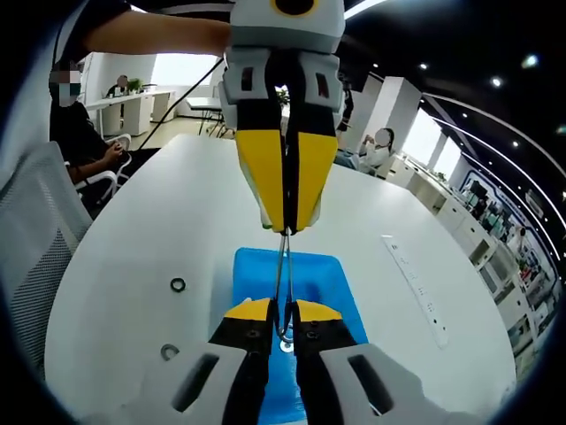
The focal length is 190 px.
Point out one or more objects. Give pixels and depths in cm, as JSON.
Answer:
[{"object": "container", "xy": [257, 275], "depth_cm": 20.7}]

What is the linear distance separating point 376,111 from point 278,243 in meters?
4.422

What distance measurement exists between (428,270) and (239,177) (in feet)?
1.675

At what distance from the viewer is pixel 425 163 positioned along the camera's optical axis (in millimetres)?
4222

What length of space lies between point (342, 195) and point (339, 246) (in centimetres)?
22.8

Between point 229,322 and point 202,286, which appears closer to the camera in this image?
point 229,322

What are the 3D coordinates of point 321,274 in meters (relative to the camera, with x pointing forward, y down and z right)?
(0.224, 0.073, 0.046)

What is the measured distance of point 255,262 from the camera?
7.65 inches

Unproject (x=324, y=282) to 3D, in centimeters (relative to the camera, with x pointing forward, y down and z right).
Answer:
(22.2, 8.4, 5.0)

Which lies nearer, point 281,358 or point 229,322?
point 229,322

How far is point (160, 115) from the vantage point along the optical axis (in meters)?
2.789

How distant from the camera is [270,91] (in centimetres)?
8.7

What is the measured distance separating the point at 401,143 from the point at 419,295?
14.388ft

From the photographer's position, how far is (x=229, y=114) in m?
0.086

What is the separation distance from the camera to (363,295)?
0.245 metres

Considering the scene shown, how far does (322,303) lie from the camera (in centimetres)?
21.3

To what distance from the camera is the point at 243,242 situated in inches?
10.41

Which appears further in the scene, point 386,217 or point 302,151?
point 386,217
